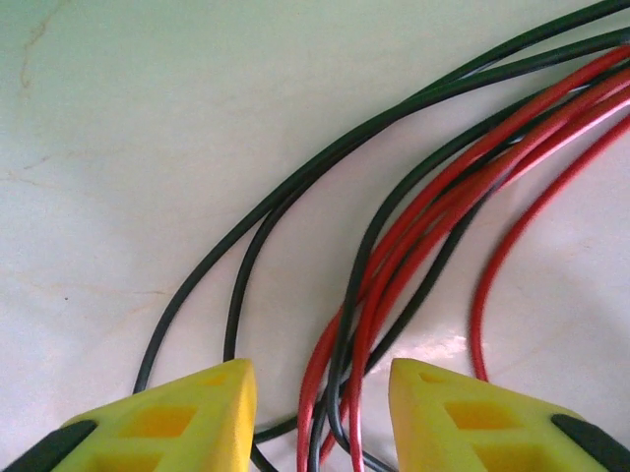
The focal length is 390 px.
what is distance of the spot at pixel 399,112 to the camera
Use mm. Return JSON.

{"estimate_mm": 96}

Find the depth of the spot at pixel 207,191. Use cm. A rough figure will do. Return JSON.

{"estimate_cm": 10}

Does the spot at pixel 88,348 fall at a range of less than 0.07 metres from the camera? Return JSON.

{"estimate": false}

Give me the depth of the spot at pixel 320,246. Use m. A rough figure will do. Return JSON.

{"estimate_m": 0.11}

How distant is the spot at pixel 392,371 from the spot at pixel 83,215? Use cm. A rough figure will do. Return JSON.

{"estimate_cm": 9}

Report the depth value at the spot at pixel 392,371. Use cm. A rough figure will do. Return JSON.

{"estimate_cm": 9}

